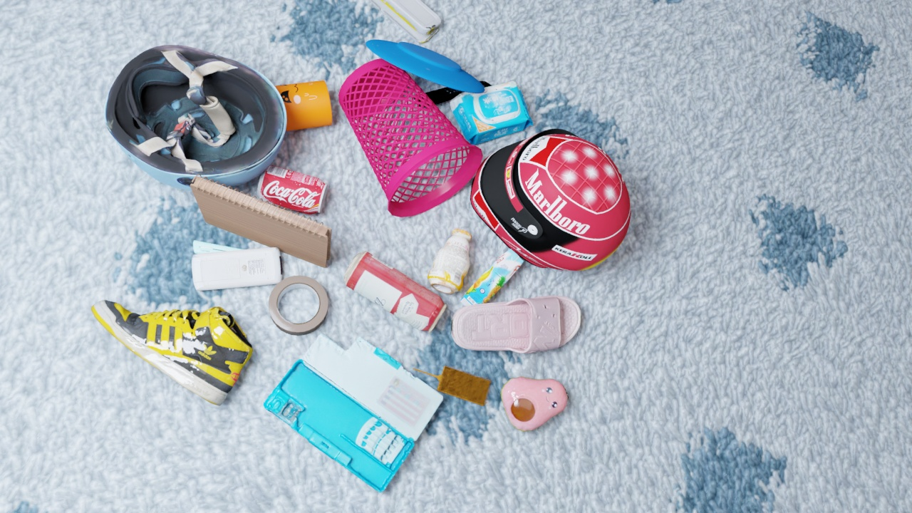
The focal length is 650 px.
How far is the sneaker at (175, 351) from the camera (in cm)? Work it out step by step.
Opposite edges: (99, 301), (231, 390)
Actual size across the line of sight: about 23.9 cm
Size in pixels = sqrt((231 - 99)^2 + (390 - 301)^2) = 159 px
Distance from the camera = focal length * actual size / size in pixels = 650 * 23.9 / 159 = 97.7 cm
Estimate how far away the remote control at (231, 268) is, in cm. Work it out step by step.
Opposite edges: (192, 272), (280, 264)
Actual size across the line of sight: about 14.4 cm
Size in pixels = sqrt((280 - 192)^2 + (272 - 264)^2) = 88 px
Distance from the camera = focal length * actual size / size in pixels = 650 * 14.4 / 88 = 106.4 cm
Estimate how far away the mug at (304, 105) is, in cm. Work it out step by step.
Opposite edges: (285, 107), (330, 100)
Actual size across the line of sight: about 8.1 cm
Size in pixels = sqrt((330 - 285)^2 + (107 - 100)^2) = 46 px
Distance from the camera = focal length * actual size / size in pixels = 650 * 8.1 / 46 = 114.5 cm
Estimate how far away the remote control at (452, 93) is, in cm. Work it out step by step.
Opposite edges: (430, 98), (489, 83)
Actual size across the line of sight: about 11.5 cm
Size in pixels = sqrt((489 - 430)^2 + (98 - 83)^2) = 61 px
Distance from the camera = focal length * actual size / size in pixels = 650 * 11.5 / 61 = 122.5 cm
